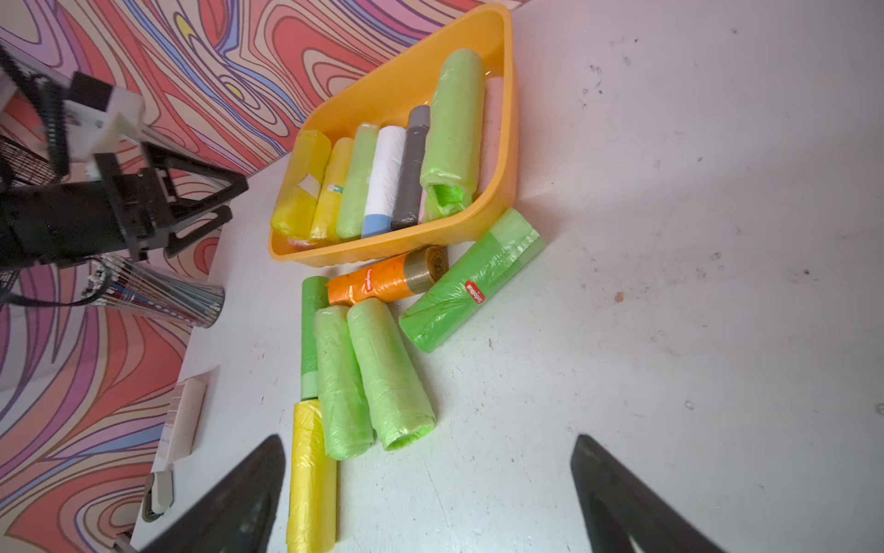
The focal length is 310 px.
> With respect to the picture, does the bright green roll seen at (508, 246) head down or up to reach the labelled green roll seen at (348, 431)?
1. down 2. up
1.
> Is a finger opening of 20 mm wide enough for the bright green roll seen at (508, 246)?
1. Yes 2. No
2.
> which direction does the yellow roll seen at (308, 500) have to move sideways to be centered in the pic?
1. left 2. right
2.
